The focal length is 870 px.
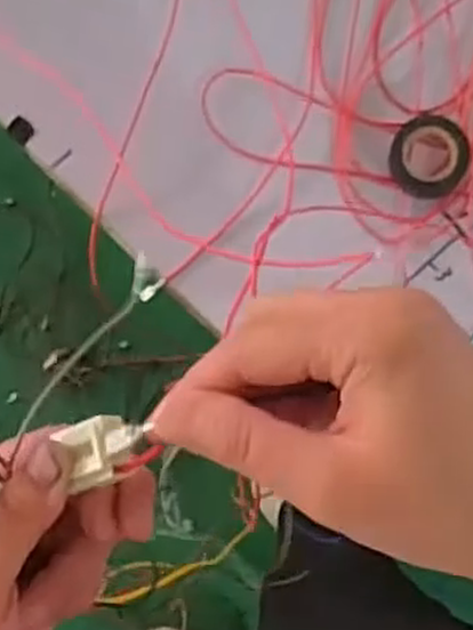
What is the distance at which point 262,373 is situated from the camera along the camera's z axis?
25.7 centimetres

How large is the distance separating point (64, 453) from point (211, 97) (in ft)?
1.27

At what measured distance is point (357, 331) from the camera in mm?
243

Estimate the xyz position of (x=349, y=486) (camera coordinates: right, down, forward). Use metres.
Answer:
(0.031, 0.048, 0.237)

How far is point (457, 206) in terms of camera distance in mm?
607

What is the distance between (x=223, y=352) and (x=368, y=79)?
16.16 inches

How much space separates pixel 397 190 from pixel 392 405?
39.9cm

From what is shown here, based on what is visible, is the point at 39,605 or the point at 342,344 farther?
the point at 39,605

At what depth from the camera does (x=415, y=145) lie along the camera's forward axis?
61.6 centimetres

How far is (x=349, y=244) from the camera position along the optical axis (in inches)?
24.19

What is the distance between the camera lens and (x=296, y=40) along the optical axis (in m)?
0.62

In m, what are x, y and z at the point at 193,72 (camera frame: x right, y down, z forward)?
(-0.028, -0.163, 0.616)

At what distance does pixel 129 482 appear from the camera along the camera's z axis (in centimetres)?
29.5

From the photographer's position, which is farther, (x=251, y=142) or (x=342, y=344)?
(x=251, y=142)

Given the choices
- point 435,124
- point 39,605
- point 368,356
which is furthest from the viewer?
point 435,124

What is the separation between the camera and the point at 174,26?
619mm

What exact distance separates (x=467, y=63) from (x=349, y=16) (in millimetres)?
89

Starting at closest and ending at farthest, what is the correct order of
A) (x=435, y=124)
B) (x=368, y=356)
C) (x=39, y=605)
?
1. (x=368, y=356)
2. (x=39, y=605)
3. (x=435, y=124)

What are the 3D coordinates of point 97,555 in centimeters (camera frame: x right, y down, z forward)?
(-5.1, 8.8, 31.6)

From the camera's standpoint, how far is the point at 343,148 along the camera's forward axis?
0.62m

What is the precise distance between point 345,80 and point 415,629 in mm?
449

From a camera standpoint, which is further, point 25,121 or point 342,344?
point 25,121

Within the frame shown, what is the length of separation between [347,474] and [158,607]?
1.12 m
